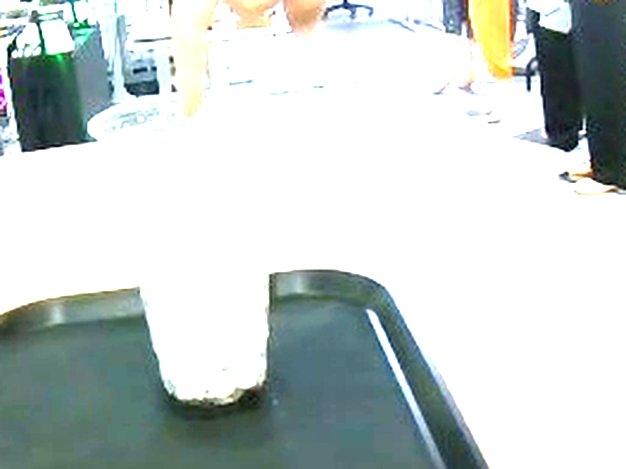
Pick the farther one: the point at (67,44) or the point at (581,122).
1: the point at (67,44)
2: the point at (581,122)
2: the point at (581,122)
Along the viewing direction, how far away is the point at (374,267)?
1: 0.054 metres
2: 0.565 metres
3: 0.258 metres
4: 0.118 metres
2: 0.565 metres
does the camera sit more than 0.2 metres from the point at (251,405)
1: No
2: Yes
2: Yes
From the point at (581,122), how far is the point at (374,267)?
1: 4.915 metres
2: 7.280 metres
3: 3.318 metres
3: 3.318 metres
